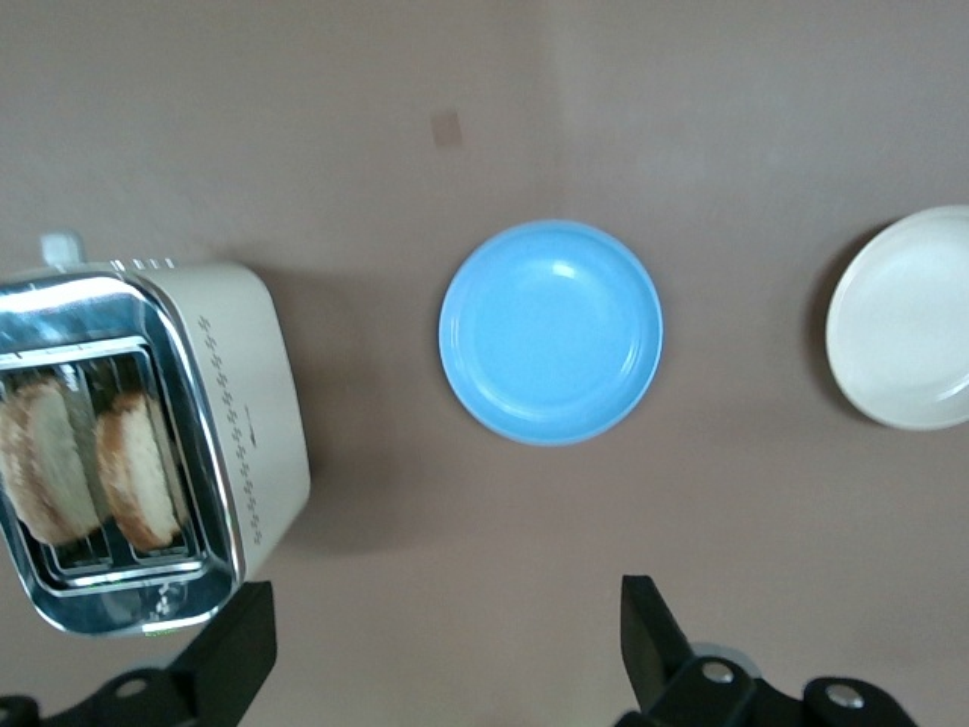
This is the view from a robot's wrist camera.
**Question:** If the robot shifts sideways to the camera's left, does it go away from or toward the toaster?
[A] toward
[B] away from
**Answer:** A

**Question:** After a vertical cut through the gripper's center, which piece, left or right, should I keep to hold on to the toaster?
[A] left
[B] right
**Answer:** A

